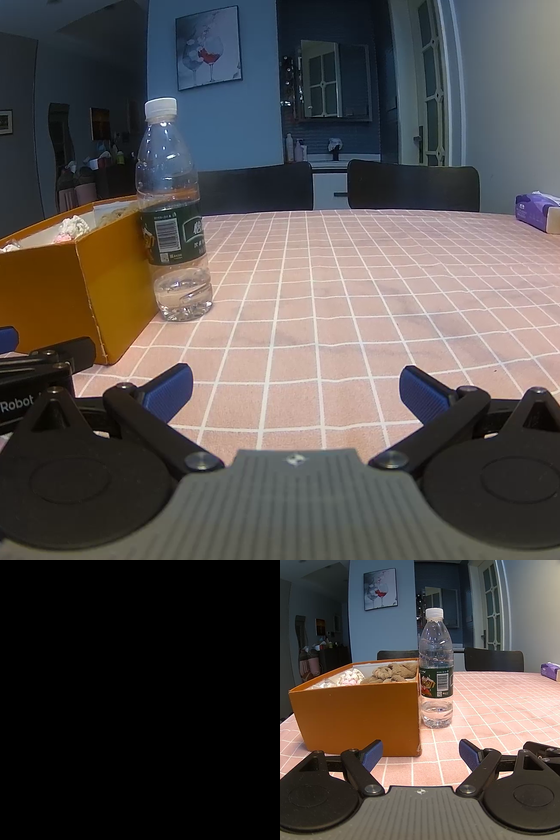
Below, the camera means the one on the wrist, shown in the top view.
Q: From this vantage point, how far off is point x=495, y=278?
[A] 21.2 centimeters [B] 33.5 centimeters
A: B
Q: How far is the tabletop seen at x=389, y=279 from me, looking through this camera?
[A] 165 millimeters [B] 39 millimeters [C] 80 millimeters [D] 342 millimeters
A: D
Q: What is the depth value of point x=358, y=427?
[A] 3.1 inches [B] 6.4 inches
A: B
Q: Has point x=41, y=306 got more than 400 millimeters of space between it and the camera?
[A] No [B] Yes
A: A
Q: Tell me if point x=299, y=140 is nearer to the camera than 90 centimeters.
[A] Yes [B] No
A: B
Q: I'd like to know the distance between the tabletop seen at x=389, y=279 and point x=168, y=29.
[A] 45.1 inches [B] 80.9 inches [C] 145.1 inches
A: B
